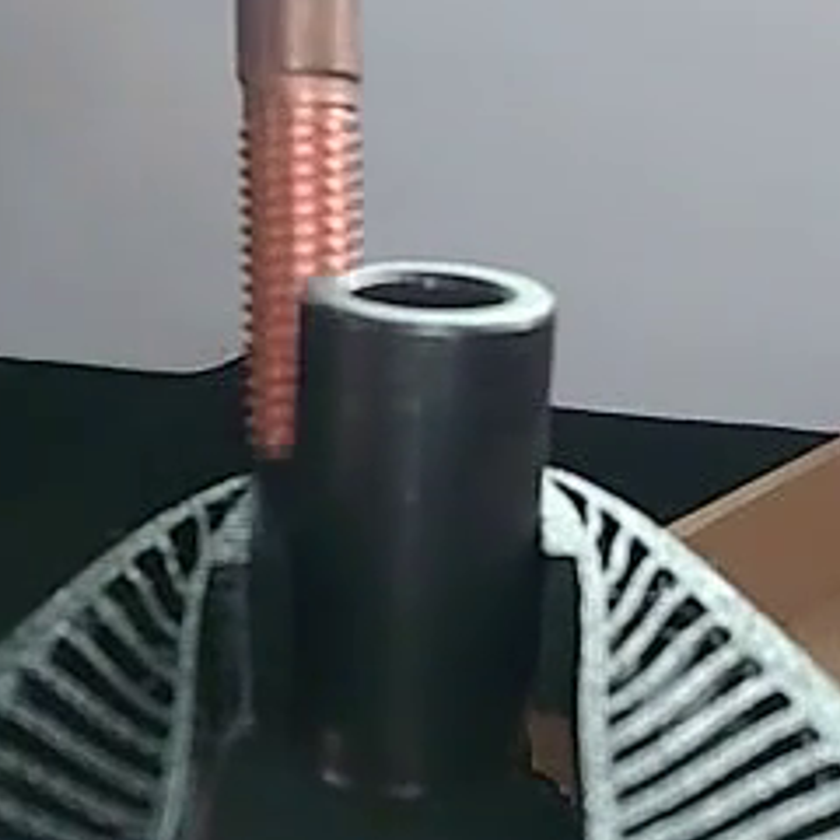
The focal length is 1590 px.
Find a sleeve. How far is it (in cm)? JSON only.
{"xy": [421, 484], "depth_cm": 12.0}
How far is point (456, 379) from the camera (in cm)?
11.9
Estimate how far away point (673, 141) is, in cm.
50.2
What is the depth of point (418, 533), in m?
0.121
